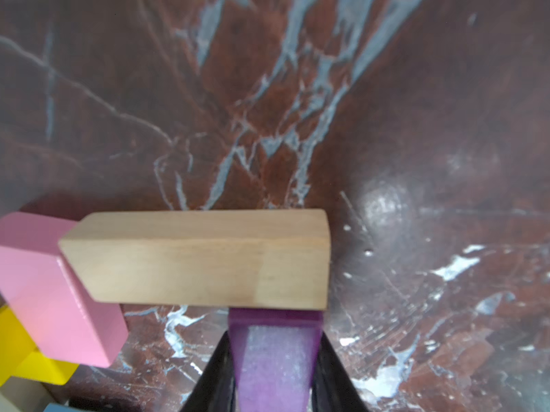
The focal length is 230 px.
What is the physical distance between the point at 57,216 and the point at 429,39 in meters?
0.118

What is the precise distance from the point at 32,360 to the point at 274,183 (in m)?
0.141

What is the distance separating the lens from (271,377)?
87 millimetres

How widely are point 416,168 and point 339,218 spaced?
0.024m

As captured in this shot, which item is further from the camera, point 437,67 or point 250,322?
point 250,322

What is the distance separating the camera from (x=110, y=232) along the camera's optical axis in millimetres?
66

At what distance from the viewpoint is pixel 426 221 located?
6.8cm

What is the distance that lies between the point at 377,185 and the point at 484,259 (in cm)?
4.3

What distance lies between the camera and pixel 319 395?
7.5cm

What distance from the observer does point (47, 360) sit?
10.7 cm

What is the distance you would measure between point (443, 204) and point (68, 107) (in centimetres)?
10.6

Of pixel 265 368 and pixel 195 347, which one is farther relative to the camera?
pixel 195 347

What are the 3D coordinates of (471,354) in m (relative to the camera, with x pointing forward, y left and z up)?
(0.095, -0.080, -0.057)

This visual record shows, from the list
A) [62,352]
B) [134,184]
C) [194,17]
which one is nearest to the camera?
[194,17]

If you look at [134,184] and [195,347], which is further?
[195,347]

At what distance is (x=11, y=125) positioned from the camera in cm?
6.6

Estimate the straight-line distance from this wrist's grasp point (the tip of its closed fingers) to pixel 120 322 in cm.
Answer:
6.9

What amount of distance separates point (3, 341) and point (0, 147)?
0.229 feet

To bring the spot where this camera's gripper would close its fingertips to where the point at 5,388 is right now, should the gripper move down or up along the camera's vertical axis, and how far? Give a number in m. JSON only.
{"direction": "down", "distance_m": 0.049}

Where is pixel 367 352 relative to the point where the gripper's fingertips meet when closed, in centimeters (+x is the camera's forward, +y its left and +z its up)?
(0.6, -4.0, -0.9)

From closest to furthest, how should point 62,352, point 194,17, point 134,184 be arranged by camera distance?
1. point 194,17
2. point 134,184
3. point 62,352

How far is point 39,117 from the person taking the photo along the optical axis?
0.064m

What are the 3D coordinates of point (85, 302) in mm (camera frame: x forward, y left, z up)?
(83, 69, -33)

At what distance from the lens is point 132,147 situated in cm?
6.5

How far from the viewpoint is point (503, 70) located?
49 mm

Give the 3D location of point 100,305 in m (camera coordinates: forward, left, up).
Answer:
(0.091, 0.069, -0.037)

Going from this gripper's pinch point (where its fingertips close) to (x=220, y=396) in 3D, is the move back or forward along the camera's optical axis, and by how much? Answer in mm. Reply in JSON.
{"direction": "back", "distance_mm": 31}
